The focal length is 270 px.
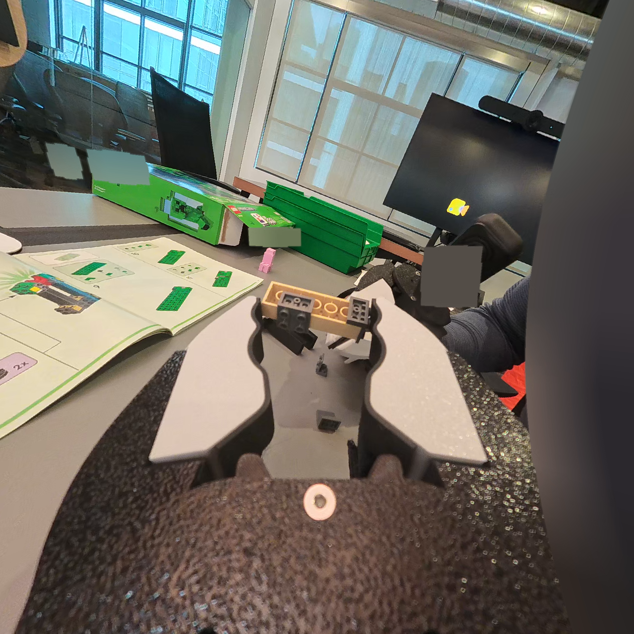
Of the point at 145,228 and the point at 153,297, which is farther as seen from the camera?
the point at 145,228

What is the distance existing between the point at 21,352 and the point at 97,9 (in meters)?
6.096

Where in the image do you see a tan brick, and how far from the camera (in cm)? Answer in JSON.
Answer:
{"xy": [322, 308], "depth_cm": 13.3}

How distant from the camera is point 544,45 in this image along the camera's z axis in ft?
8.307

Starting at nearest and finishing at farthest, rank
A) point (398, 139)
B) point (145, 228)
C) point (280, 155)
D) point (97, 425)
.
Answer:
point (97, 425) → point (145, 228) → point (398, 139) → point (280, 155)

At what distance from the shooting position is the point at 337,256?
640 mm

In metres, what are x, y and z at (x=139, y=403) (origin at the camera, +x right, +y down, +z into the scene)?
(-0.049, 0.024, 0.073)

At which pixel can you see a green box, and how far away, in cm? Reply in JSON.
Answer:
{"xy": [192, 205], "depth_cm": 46.7}

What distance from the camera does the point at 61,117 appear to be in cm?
247.5

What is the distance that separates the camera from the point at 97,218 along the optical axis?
1.349 feet

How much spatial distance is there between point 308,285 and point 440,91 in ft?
14.130

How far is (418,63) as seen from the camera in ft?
10.855

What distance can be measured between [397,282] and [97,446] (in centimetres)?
23.7

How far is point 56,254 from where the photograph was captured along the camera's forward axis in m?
0.278

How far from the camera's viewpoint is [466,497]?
54 mm

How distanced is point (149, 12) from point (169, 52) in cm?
47.4

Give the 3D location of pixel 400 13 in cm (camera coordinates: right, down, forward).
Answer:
(97.1, -353.3, 309.9)

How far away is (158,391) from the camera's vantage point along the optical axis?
76 millimetres

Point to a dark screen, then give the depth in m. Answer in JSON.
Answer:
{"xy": [470, 164], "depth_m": 2.404}

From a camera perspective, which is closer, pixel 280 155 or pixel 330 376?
pixel 330 376

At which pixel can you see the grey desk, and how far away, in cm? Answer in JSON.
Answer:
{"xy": [86, 209], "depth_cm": 42.1}
